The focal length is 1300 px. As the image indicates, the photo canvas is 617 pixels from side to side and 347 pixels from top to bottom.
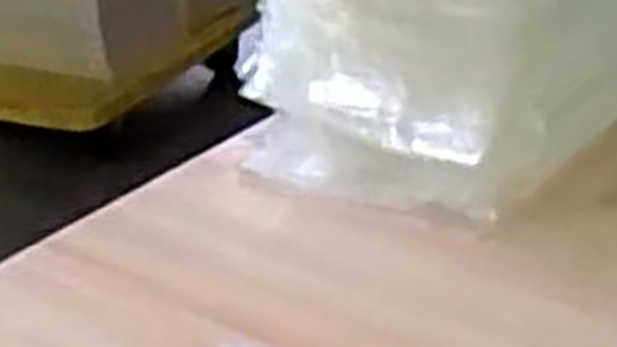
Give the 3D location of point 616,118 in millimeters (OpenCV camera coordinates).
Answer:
(309, -56, 1292)

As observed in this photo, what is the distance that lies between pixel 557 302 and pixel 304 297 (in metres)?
0.217

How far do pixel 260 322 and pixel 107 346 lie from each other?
0.121 m

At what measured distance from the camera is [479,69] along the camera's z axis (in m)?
1.085

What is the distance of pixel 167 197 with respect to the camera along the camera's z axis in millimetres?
1270

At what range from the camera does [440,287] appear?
1050 mm

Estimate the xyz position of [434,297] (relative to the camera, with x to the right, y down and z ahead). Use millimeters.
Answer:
(101, 99, 1039)

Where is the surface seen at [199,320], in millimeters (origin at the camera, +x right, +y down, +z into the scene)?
(-87, 118, 1052)

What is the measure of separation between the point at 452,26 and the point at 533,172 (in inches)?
5.64

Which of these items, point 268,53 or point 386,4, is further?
point 268,53

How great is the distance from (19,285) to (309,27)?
1.119 ft

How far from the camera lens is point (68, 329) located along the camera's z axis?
1.068 meters

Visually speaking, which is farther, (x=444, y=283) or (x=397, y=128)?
(x=397, y=128)

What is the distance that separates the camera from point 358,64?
117.9 cm

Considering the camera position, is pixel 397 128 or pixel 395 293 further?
pixel 397 128

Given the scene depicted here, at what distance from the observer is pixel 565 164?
47.64 inches

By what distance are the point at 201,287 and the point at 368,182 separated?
0.191 m

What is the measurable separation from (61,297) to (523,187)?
1.315ft

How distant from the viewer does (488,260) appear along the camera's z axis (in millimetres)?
1065

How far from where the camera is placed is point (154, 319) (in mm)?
1068

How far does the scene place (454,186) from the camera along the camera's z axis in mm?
1135
